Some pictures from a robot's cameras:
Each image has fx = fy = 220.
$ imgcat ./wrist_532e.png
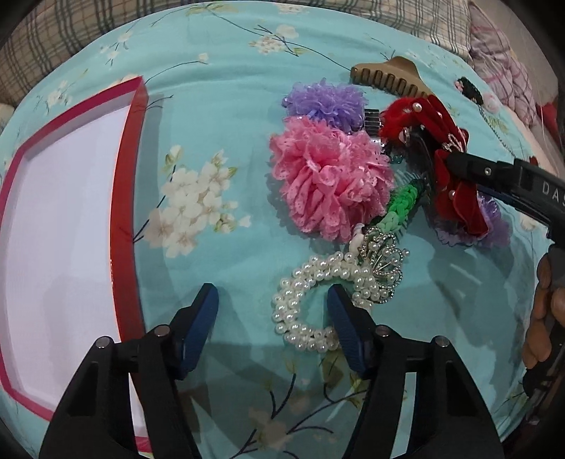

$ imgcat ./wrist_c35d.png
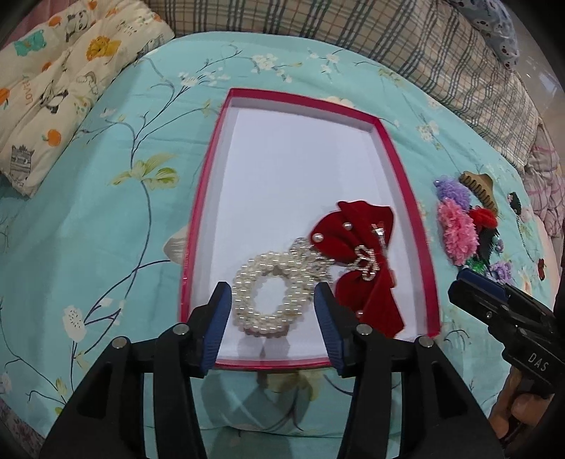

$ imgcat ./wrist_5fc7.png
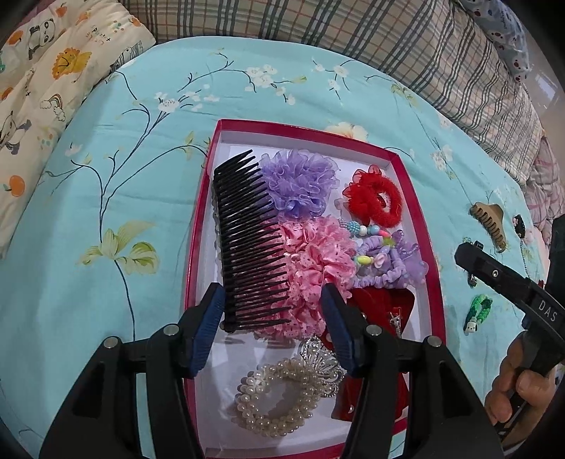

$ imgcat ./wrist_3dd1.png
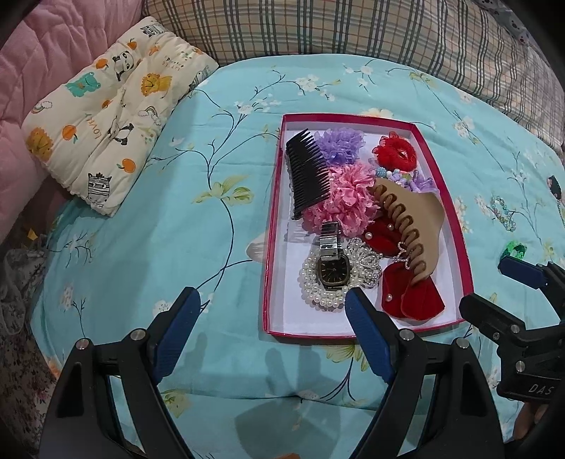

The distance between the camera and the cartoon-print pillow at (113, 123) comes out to 10.2 inches.
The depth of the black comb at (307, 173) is 9.1 inches.
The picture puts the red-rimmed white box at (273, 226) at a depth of 8.1 inches.
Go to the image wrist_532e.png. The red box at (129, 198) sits 4.8 inches from the camera.
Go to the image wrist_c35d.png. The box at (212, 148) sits 7.1 inches from the camera.
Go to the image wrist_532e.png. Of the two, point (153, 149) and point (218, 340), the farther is point (153, 149).
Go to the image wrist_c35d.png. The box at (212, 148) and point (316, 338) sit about 7.1 inches from each other.
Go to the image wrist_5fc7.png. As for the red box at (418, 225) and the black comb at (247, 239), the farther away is the red box.
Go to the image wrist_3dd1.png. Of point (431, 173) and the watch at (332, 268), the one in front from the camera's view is the watch at (332, 268).
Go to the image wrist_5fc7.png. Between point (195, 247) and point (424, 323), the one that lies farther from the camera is point (424, 323).
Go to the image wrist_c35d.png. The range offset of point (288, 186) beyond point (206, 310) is 4.5 inches.
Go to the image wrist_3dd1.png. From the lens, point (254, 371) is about 6.4 inches away.
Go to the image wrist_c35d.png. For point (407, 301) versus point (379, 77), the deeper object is point (379, 77).
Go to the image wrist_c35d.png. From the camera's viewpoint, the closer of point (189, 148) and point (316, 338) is point (316, 338).
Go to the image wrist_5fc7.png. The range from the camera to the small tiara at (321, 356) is 5.3 inches.
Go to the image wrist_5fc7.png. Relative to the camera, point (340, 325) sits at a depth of 3.3 inches.
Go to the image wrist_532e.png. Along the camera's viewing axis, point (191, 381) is 3.6 inches out.
